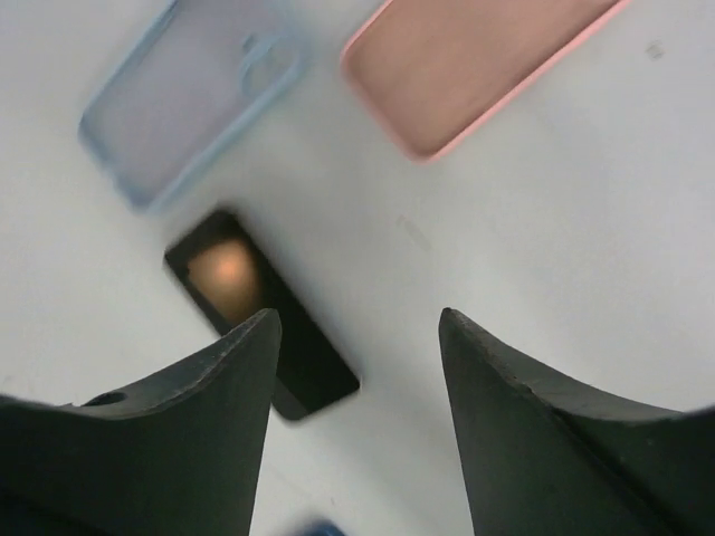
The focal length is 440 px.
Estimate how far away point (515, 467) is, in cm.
7.7
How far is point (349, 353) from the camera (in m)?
0.285
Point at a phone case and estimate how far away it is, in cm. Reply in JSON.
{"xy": [215, 60], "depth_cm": 26.8}
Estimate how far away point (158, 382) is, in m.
0.087
